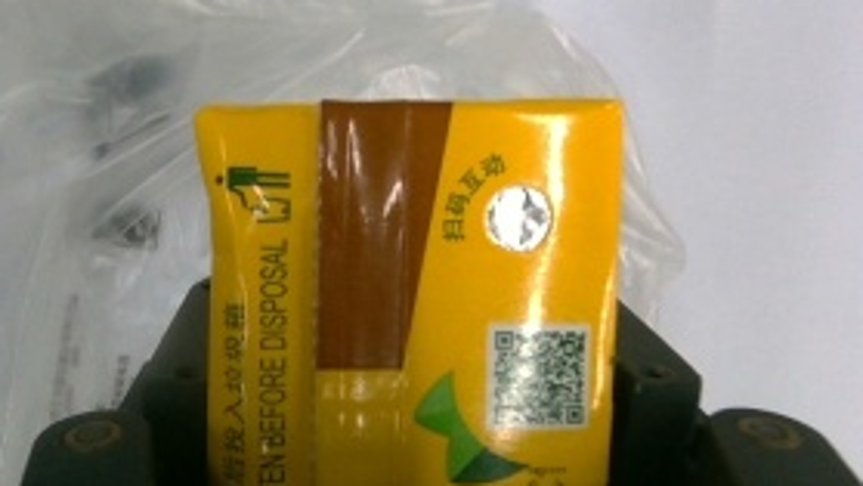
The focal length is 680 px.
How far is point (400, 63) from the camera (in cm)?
20.4
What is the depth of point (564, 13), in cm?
24.0
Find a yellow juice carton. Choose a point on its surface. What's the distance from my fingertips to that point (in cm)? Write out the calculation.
Where the fingertips would meet: at (407, 339), depth ≈ 11.2 cm
Yellow juice carton: at (416, 215), depth ≈ 6.6 cm
Forward = object depth − fingertip depth = 6.6 − 11.2 = -4.6 cm
Right of the fingertips ≈ -0.3 cm
Down from the fingertips ≈ -1.5 cm
Distance = √(forward² + right² + down²) = √((-4.6)² + (-0.3)² + (-1.5)²) = 4.8 cm
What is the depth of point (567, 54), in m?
0.240
